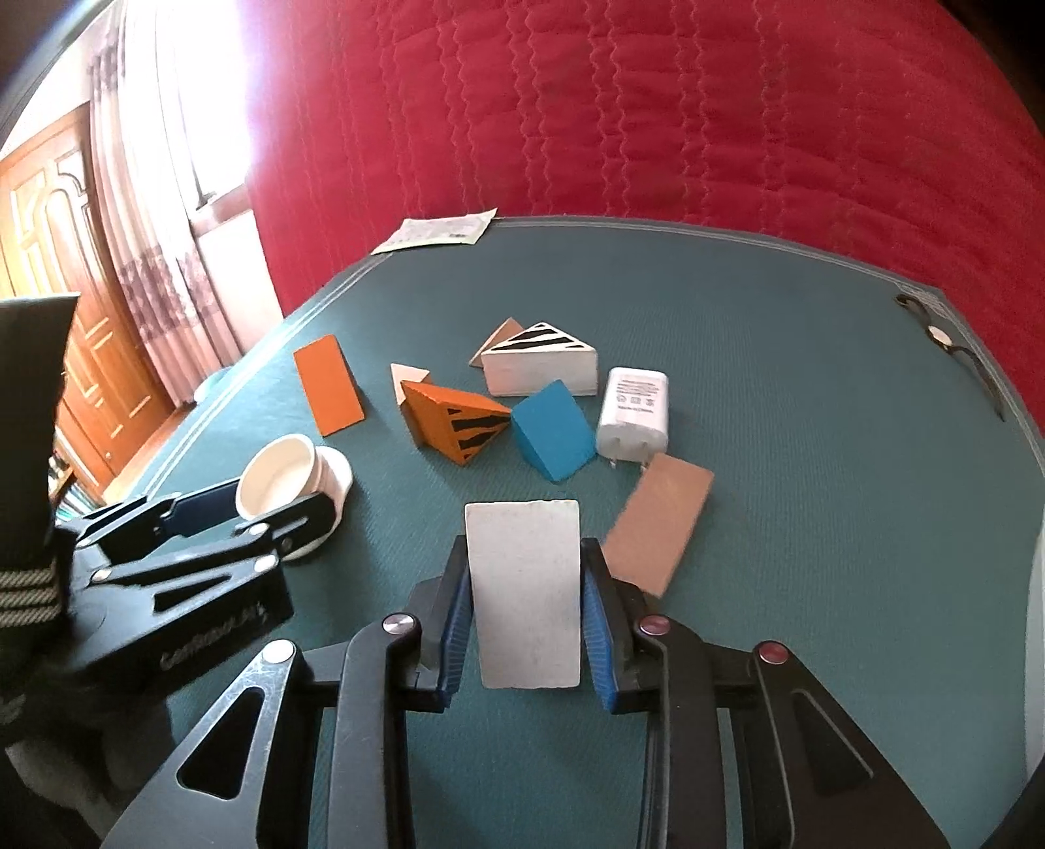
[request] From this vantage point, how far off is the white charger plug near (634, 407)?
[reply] ~17.2 centimetres
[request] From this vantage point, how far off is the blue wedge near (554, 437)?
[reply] ~17.7 centimetres
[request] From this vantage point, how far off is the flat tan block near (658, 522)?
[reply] ~14.1 centimetres
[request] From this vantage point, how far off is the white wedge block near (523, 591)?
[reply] ~10.0 centimetres
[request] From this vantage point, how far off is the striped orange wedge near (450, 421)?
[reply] ~17.1 centimetres
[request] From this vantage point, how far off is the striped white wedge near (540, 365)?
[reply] ~20.2 centimetres
